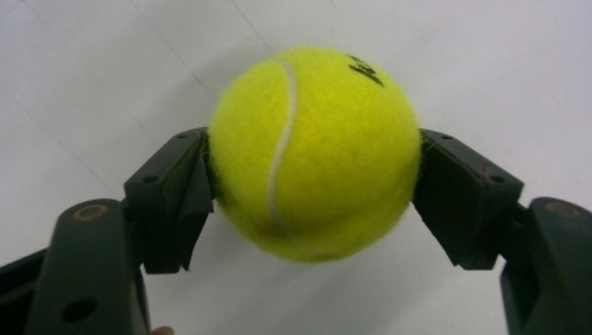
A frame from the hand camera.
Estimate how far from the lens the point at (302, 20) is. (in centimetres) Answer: 12 cm.
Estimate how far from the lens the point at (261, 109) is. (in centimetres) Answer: 7 cm.
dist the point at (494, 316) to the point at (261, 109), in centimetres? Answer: 18 cm.
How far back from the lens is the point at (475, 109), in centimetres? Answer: 14 cm.
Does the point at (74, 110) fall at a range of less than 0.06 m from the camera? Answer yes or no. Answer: No.
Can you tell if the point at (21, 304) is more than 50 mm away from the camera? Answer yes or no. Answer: Yes.
